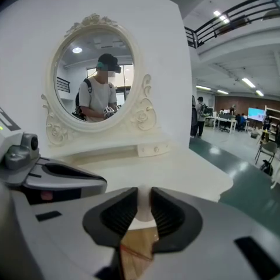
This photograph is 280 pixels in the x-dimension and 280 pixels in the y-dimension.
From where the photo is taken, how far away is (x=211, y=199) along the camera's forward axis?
176 mm

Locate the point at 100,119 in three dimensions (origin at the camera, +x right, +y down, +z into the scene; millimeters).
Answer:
(-212, -112, 452)

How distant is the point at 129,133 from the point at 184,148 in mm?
328

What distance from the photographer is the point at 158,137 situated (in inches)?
16.90

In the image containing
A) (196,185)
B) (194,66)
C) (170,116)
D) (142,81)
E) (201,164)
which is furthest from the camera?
(194,66)

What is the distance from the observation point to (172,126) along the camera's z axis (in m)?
0.555

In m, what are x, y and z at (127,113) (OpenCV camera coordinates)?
(-0.064, -0.140, 0.457)

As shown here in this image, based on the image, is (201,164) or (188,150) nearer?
(201,164)

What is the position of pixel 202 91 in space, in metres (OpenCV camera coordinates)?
(3.250, -2.572, 3.694)

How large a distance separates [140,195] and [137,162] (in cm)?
29.3

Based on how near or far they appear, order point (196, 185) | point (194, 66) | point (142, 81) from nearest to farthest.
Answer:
point (196, 185) → point (142, 81) → point (194, 66)

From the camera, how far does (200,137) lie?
9.370 feet

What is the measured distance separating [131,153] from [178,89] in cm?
48.6

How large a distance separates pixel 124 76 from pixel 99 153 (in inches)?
17.84

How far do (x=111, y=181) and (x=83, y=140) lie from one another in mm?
303

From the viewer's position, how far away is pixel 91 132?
45.2cm

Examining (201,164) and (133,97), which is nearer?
(201,164)

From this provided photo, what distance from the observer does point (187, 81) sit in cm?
49.4

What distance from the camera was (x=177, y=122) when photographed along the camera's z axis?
0.559 m

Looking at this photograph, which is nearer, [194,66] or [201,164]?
[201,164]

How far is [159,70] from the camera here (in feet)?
1.362

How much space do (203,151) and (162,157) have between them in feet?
7.208

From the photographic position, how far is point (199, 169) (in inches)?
11.86
